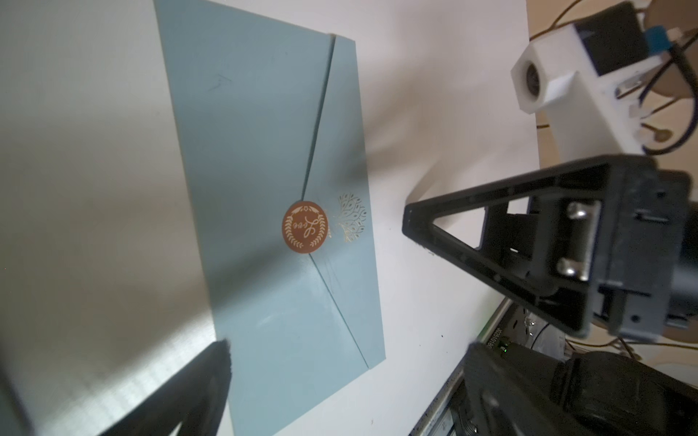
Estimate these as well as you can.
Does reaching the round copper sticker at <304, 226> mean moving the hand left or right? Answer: left
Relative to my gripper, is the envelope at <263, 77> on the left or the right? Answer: left
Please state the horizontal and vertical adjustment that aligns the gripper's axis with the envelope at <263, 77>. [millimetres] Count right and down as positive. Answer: -45, -92
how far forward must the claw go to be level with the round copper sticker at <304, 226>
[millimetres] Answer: 68
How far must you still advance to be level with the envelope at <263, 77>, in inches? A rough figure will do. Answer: 3
